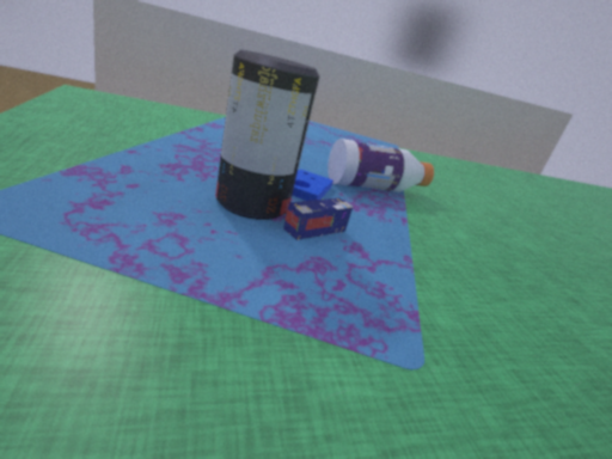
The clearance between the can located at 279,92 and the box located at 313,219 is 0.6 inches.
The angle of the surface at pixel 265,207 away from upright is 0 deg.
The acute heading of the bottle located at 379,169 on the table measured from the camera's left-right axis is 15 deg.
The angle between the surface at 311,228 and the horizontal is 90 deg.
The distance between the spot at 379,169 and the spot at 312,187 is 3.5 inches.
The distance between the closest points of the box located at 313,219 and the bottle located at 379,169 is 3.5 inches.
